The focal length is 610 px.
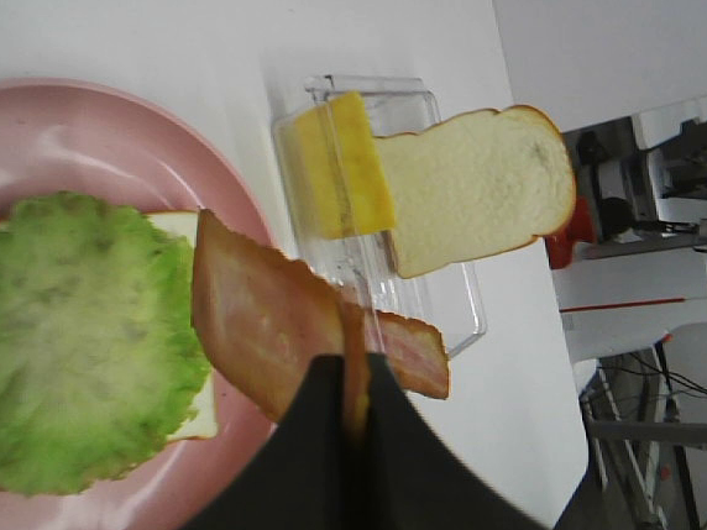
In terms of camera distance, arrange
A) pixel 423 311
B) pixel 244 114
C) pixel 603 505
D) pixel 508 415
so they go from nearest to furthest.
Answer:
pixel 244 114, pixel 423 311, pixel 508 415, pixel 603 505

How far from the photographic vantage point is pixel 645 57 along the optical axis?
2.023 ft

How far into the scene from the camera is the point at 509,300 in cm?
62.5

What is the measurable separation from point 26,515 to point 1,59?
0.187 metres

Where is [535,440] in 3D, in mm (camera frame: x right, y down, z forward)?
(183, 176, 629)

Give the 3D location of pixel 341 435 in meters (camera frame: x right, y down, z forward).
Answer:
(-0.002, 0.025, 0.092)

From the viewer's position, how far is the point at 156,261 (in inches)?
10.51

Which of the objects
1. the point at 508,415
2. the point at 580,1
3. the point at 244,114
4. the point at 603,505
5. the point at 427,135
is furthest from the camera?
the point at 603,505

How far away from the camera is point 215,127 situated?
1.134ft

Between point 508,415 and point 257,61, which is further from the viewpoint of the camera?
point 508,415

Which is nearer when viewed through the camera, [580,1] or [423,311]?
[423,311]

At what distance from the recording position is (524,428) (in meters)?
0.612

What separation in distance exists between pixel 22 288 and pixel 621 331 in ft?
5.972

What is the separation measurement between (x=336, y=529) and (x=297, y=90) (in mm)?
370

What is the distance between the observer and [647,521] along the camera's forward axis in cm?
318.3

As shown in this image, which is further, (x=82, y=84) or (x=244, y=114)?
(x=244, y=114)

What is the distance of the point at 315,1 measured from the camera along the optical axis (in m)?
0.435

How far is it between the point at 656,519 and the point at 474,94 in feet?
10.663

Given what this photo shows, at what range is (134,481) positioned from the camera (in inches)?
10.81

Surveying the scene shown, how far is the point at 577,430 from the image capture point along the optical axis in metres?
0.722

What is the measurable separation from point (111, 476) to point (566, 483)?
0.559 meters

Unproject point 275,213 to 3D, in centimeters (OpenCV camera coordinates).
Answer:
(-4.8, -3.2, 37.4)

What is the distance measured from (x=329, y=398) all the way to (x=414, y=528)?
3.5 centimetres
